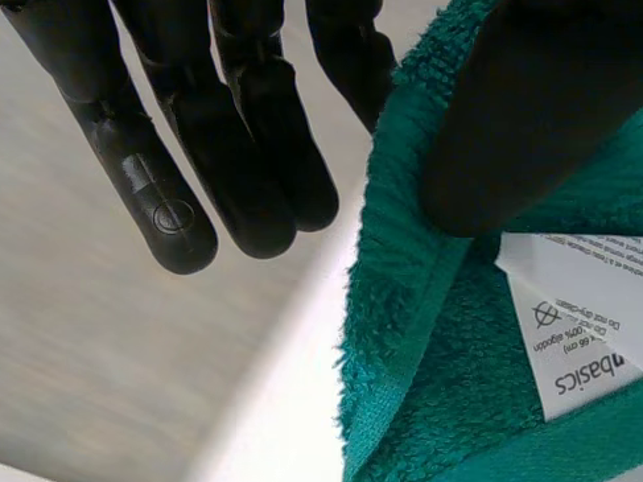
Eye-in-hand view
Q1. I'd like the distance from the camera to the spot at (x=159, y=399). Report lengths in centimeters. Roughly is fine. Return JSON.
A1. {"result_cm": 59}

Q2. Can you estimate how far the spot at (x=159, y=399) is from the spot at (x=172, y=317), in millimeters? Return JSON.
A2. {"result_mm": 98}

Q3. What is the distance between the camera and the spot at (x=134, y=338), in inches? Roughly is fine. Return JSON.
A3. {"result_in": 23}

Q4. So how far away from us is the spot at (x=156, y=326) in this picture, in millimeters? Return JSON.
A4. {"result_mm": 579}

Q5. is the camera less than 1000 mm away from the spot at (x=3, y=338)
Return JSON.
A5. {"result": true}

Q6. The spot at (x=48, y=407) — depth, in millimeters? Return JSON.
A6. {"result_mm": 553}

